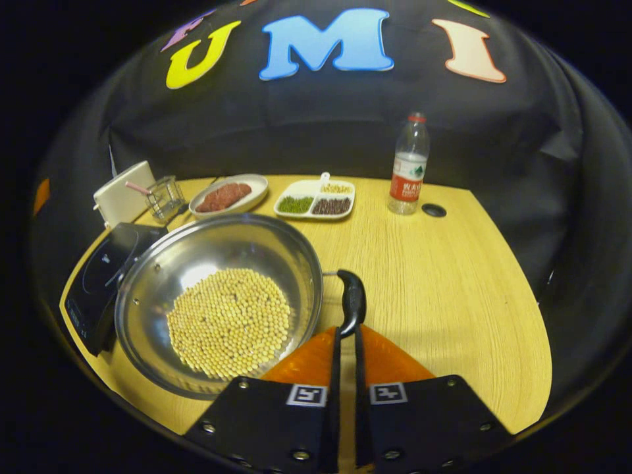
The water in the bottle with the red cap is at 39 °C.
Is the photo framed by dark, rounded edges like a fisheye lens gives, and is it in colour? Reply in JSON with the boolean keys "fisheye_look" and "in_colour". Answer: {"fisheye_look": true, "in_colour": true}
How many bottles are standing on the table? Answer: One bottle
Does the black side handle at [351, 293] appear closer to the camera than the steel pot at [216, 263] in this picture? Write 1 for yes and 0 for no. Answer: 1
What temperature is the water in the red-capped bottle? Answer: 39 °C
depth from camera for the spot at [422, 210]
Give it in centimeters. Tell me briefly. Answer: Somewhere near 40.0cm.
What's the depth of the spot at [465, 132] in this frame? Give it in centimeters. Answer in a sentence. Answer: Its depth is about 36.4cm.
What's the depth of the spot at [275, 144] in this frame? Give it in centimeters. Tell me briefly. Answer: Around 54.7cm.
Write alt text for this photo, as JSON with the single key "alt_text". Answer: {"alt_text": "Fisheye view of a gripper at the black handle of a metal pan on a light wooden table, with dishes of food, a bottle and colourful letters on a dark backdrop behind."}
